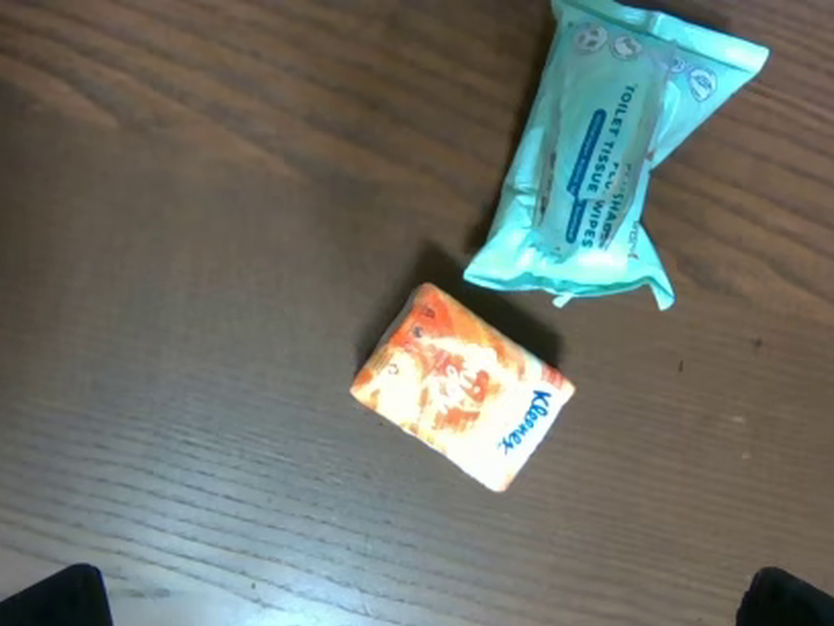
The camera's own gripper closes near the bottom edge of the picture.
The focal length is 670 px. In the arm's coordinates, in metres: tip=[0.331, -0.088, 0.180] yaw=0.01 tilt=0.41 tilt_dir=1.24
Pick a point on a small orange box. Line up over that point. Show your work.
Small orange box: pixel (452, 381)
Spot straight below the gripper: (353, 419)
Gap right in the picture ≈ 0.037 m
Gap up in the picture ≈ 0.019 m
Picture right, in the arm's axes = (cos(yaw), sin(yaw)) = (cos(0.01), sin(0.01)) = (1.000, 0.010)
Picture up, in the arm's axes = (-sin(yaw), cos(yaw)) = (-0.010, 1.000)
Move = gap right × picture right + gap up × picture up = 0.037 × (1.000, 0.010) + 0.019 × (-0.010, 1.000) = (0.037, 0.019) m
New position = tip + move = (0.331, -0.088) + (0.037, 0.019) = (0.368, -0.069) m
Distance to move = √(0.037² + 0.019²) = 0.042 m
Lined up to begin with (within 0.02 m)? 0.042 ≥ 0.02, so no
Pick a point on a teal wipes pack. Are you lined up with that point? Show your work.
Teal wipes pack: pixel (644, 72)
Spot straight below the gripper: (353, 419)
Gap right in the picture ≈ 0.104 m
Gap up in the picture ≈ 0.133 m
Picture right, in the arm's axes = (cos(yaw), sin(yaw)) = (cos(0.01), sin(0.01)) = (1.000, 0.010)
Picture up, in the arm's axes = (-sin(yaw), cos(yaw)) = (-0.010, 1.000)
Move = gap right × picture right + gap up × picture up = 0.104 × (1.000, 0.010) + 0.133 × (-0.010, 1.000) = (0.103, 0.134) m
New position = tip + move = (0.331, -0.088) + (0.103, 0.134) = (0.434, 0.046) m
Distance to move = √(0.103² + 0.134²) = 0.169 m
Lined up (within 0.02 m)? 0.169 ≥ 0.02, so no
